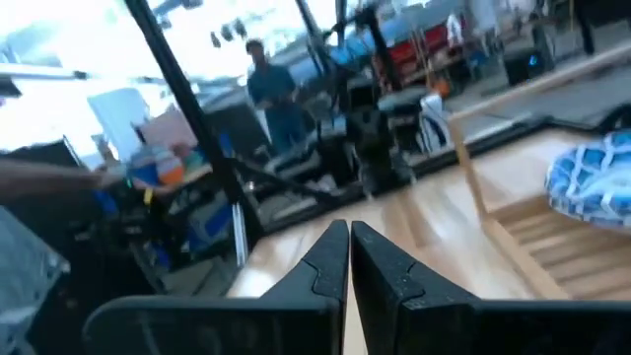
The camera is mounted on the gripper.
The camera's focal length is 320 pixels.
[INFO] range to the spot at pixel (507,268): 0.37 metres.
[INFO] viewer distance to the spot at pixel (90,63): 3.71 metres.
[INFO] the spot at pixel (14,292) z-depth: 2.04 metres.
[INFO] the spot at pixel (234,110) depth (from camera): 4.62 metres.
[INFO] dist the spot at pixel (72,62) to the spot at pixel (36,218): 2.10 metres.
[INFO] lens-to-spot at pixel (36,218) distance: 2.49 metres.
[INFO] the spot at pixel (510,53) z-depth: 5.30 metres.
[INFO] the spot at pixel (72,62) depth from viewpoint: 3.63 metres.
